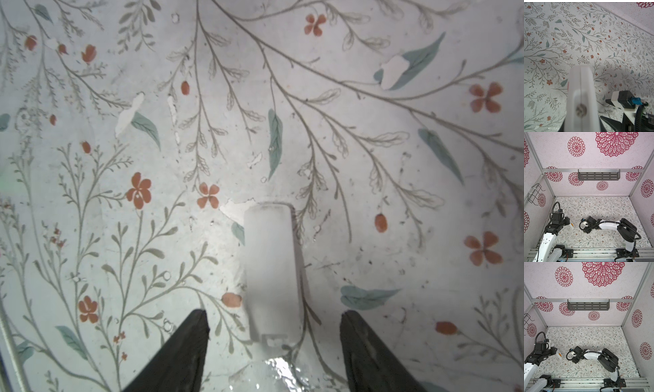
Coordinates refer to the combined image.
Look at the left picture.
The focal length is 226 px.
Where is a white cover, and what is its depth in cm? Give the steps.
Position in the image: (270, 256)
Edges: (246, 277), (297, 271)
Apparent span = sqrt((297 - 246)^2 + (277 - 271)^2) = 51 px
Actual span ≈ 2.7 cm
Depth = focal length * actual span / apparent span = 226 * 2.7 / 51 = 12.0 cm
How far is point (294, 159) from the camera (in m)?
0.117
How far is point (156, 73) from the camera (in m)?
0.139
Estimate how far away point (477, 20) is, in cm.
10.3
